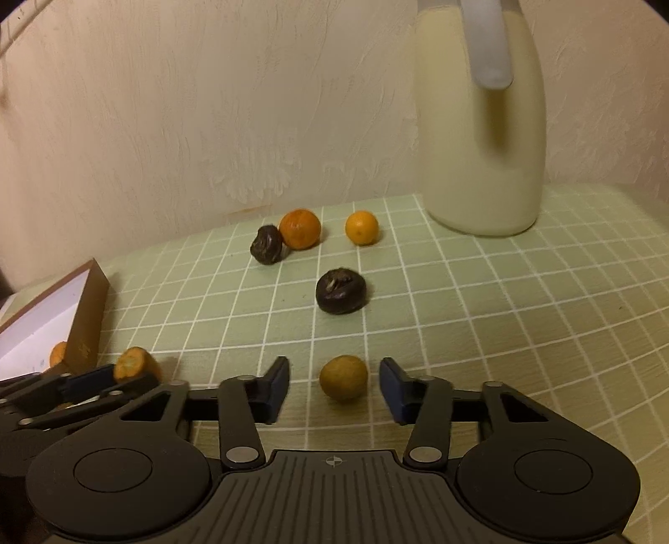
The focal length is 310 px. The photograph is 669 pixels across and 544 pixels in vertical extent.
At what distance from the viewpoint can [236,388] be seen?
3.47 inches

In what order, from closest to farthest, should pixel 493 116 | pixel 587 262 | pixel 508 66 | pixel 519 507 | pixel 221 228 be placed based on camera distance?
pixel 519 507 < pixel 508 66 < pixel 493 116 < pixel 587 262 < pixel 221 228

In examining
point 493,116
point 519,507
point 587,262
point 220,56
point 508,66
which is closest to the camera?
point 519,507

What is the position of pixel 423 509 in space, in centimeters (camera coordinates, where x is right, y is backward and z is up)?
(1.5, -4.2, -3.8)

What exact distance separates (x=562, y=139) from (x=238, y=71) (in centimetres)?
44.5

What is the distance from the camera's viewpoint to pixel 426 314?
224 mm

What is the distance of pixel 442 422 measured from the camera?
70 mm

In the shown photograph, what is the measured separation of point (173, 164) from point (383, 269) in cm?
31.9

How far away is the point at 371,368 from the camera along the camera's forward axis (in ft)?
0.651

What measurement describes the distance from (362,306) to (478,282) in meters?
0.097

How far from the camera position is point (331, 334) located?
0.744 ft

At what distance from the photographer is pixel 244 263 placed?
1.061 ft

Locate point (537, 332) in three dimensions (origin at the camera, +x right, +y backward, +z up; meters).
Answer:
(0.145, -0.187, -0.032)

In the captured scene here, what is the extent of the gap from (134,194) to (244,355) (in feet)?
1.132

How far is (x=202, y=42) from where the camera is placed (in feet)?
0.868

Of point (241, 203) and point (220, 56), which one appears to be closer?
point (220, 56)

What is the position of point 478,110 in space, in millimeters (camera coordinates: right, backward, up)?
(115, -201, 141)

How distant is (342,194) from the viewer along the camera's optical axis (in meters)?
0.402

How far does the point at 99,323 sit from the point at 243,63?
348 mm

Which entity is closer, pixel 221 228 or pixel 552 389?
pixel 552 389

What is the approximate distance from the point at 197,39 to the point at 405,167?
0.315m

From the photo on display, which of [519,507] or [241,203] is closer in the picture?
[519,507]

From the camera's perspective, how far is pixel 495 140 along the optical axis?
212 mm
